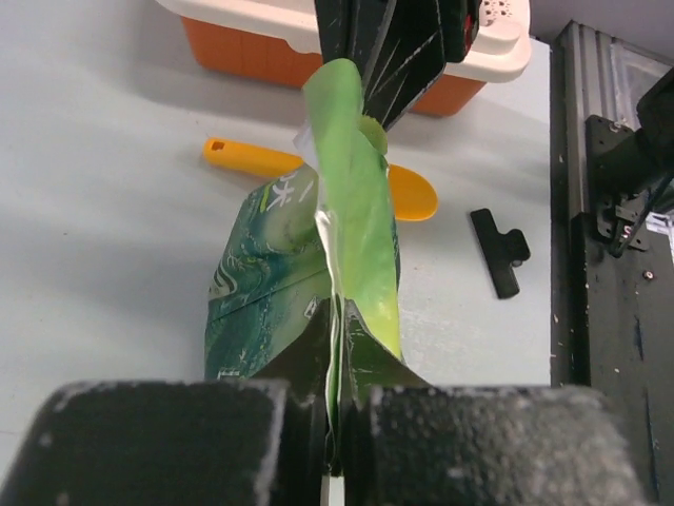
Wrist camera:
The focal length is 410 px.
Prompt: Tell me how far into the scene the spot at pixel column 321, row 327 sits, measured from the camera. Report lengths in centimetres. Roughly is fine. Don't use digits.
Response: twelve centimetres

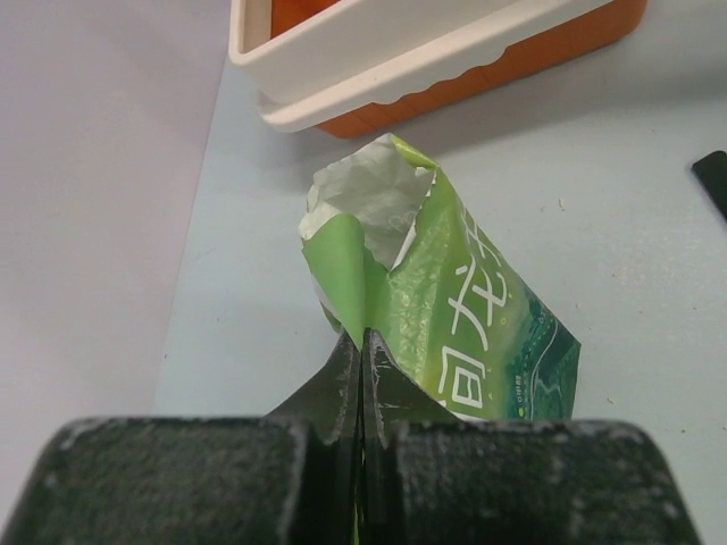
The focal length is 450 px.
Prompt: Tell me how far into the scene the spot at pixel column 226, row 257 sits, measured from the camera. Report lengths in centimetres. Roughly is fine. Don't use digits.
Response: fifty-nine centimetres

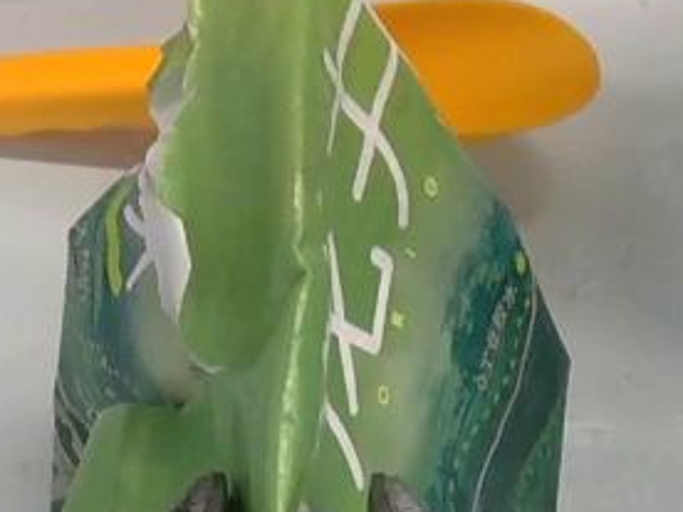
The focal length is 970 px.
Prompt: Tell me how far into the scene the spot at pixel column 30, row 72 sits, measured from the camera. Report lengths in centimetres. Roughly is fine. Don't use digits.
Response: thirty-four centimetres

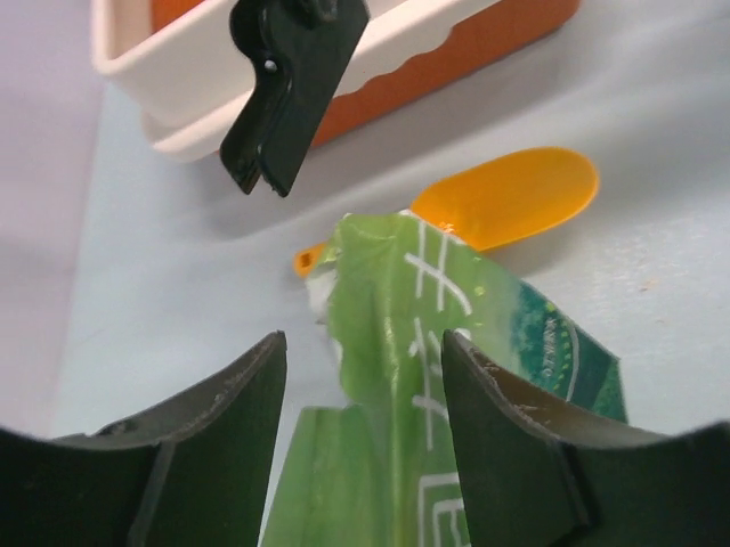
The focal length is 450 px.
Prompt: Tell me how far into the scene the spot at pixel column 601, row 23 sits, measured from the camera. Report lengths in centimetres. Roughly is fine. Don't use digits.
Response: thirty-four centimetres

